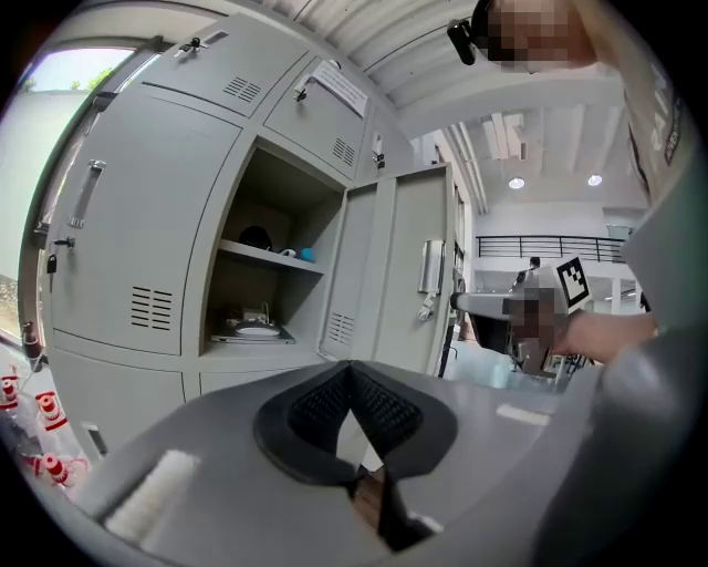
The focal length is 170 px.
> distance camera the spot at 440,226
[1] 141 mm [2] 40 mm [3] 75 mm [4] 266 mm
[4]
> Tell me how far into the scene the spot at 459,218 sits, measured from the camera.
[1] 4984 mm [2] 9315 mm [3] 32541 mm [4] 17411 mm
[1]
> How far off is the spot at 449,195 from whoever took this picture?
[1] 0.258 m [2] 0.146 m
[1]
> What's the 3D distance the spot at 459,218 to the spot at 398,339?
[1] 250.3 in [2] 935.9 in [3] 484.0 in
[1]
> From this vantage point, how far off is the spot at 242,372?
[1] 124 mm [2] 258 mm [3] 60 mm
[2]
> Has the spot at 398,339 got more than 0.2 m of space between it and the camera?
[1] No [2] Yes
[2]
